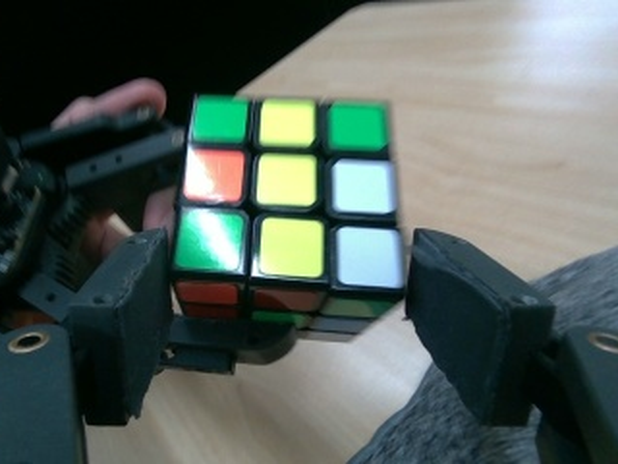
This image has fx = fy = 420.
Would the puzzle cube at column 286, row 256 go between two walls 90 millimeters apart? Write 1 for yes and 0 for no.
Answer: 1
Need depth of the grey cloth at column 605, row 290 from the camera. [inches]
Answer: 6.7
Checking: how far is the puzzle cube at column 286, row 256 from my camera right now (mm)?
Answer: 100
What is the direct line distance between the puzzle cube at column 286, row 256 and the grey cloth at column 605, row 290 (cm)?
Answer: 15.5
